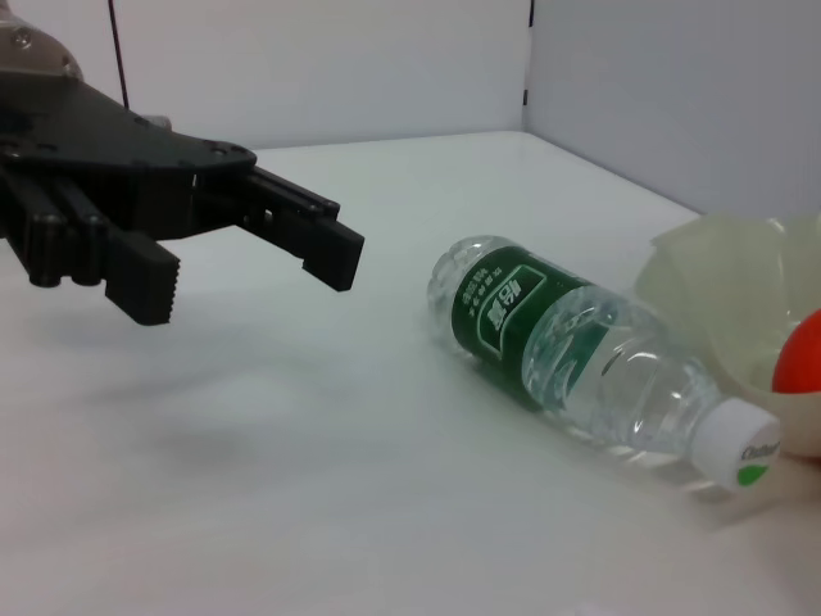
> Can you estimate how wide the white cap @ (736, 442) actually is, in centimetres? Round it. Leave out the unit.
3
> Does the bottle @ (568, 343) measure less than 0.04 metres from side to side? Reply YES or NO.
NO.
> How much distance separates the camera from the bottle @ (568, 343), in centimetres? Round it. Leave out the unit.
33
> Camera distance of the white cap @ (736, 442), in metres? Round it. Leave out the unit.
0.28
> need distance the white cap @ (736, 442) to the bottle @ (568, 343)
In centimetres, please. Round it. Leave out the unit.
8
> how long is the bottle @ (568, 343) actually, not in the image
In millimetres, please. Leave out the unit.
182
